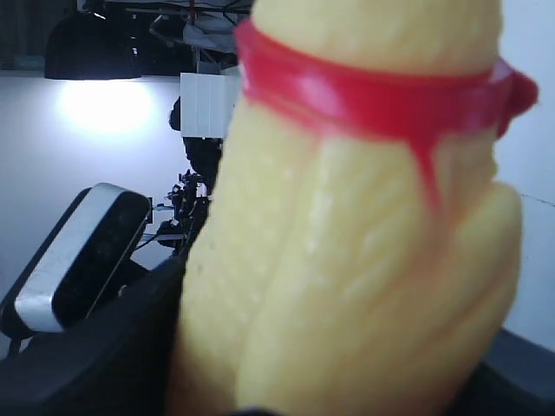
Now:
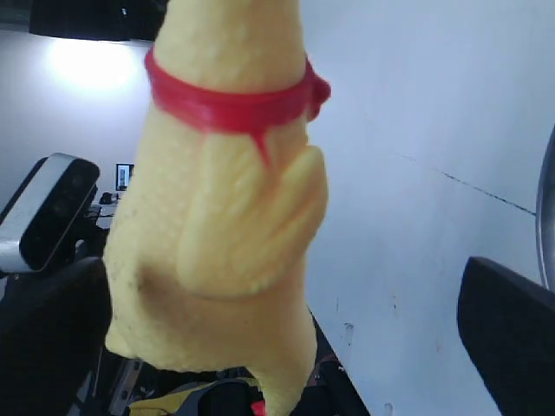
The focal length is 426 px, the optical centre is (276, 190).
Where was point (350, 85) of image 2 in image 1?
hidden
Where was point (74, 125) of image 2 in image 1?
[91, 163]
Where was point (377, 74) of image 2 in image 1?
hidden
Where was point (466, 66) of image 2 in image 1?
[516, 65]
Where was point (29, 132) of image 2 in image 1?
[47, 173]
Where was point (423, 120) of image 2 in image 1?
hidden
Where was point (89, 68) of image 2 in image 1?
[104, 106]
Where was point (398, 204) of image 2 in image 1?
hidden
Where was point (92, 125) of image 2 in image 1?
[109, 162]
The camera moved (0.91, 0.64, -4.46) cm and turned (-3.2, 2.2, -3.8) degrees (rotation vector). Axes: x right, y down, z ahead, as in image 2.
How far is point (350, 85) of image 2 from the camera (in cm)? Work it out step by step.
In image 1: hidden, so can't triangulate
Depth by eye ~ 57.1 cm
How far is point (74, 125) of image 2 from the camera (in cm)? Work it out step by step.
In image 1: (91, 163)
Lens distortion: small
Corrected for the turn = (91, 163) rotated by (3.2, -2.2, 3.8) degrees = (73, 125)
Disparity in x = 73 - 74 = -1 px, too small to triangulate
Depth by eye ~ 400.2 cm
